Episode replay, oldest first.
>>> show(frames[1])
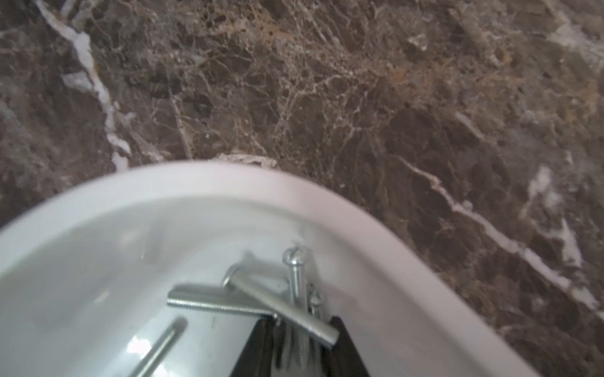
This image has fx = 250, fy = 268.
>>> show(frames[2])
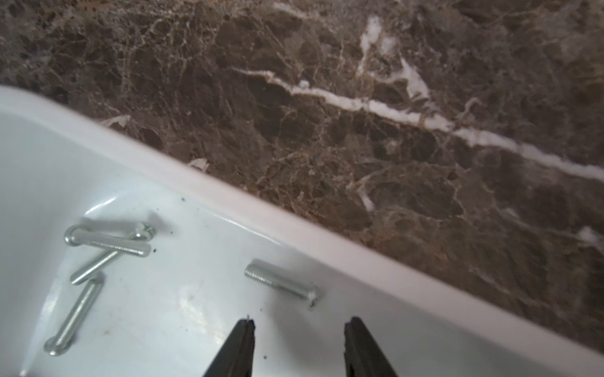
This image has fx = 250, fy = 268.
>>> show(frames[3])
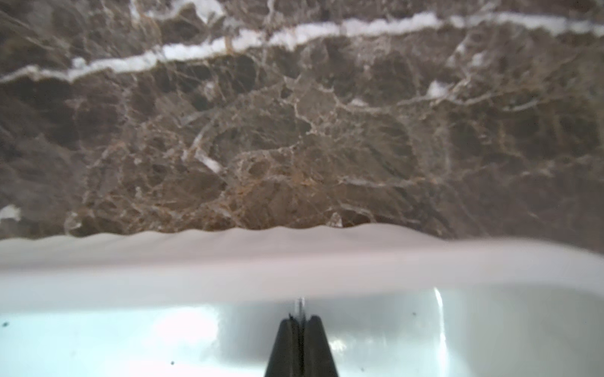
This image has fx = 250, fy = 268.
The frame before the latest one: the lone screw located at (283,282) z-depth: 11.3 cm
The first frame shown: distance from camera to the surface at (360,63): 12.2 cm
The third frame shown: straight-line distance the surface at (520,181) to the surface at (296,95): 9.8 cm
